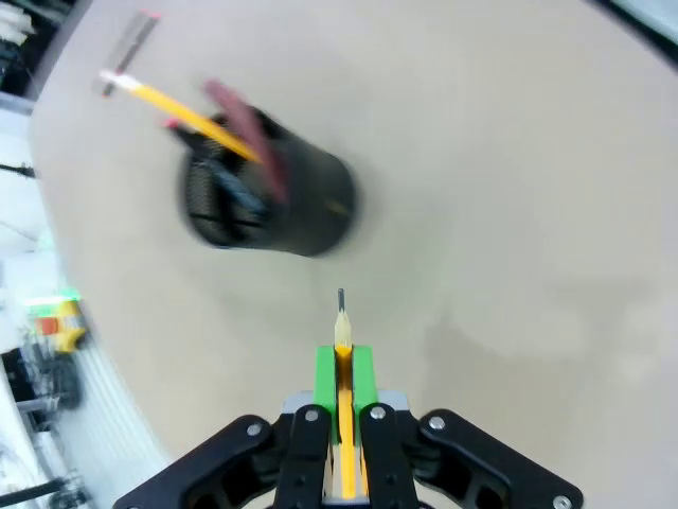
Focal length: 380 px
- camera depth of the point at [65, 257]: 464mm.
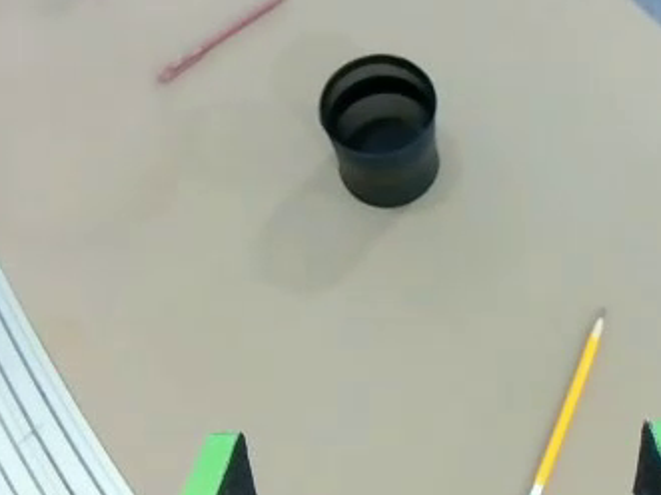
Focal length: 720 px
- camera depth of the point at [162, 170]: 619mm.
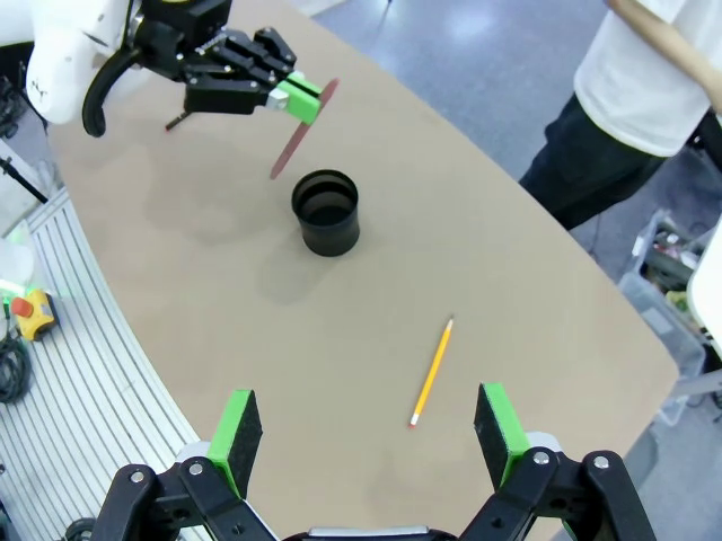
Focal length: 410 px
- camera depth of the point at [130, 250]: 583mm.
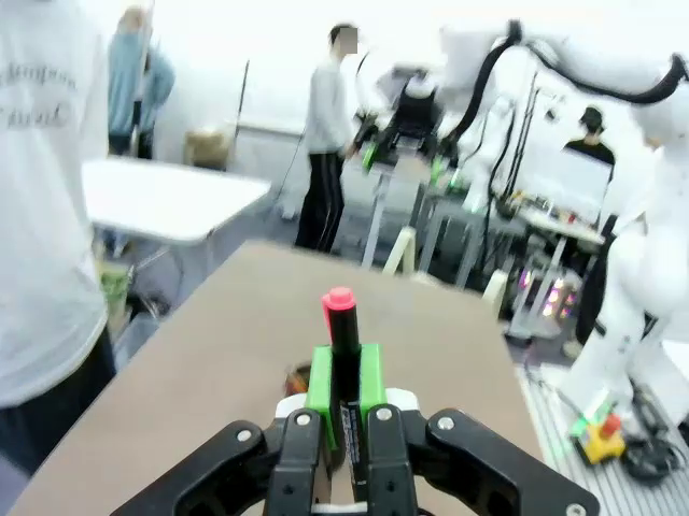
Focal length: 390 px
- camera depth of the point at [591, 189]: 2131mm.
